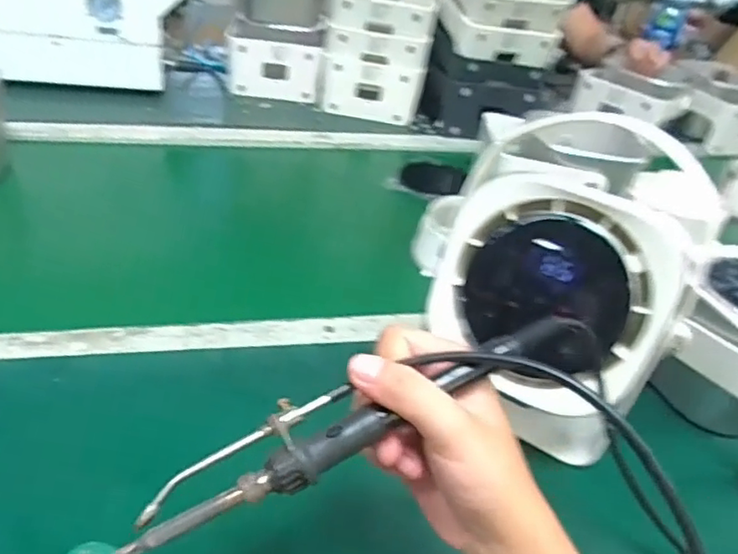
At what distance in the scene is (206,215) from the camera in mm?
1138

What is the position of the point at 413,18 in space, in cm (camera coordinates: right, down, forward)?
(6.2, -37.3, 93.8)

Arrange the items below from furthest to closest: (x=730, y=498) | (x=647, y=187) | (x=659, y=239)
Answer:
1. (x=647, y=187)
2. (x=730, y=498)
3. (x=659, y=239)

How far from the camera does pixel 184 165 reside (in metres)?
1.080

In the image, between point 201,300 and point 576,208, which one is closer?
point 576,208

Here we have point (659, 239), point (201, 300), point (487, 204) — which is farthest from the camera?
point (201, 300)

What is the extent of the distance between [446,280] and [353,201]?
29.27 inches

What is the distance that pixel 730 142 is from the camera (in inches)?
44.37

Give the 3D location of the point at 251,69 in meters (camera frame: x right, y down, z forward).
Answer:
(-0.187, -0.322, 0.984)

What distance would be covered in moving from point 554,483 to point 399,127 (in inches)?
27.69

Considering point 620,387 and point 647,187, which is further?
point 647,187

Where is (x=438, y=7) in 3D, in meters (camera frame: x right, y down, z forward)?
(0.099, -0.391, 0.946)

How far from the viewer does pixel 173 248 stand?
113.9 centimetres

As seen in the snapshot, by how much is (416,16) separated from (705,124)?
59.8 centimetres

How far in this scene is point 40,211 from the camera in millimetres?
979

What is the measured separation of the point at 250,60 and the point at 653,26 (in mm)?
939

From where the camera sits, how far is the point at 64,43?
2.814 feet

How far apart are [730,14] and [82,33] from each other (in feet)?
4.550

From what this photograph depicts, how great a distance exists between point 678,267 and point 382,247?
0.819m

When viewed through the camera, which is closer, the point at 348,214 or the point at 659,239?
the point at 659,239

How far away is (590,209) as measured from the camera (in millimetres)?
386

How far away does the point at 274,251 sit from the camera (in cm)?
119.2

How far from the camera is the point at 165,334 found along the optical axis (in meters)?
0.491
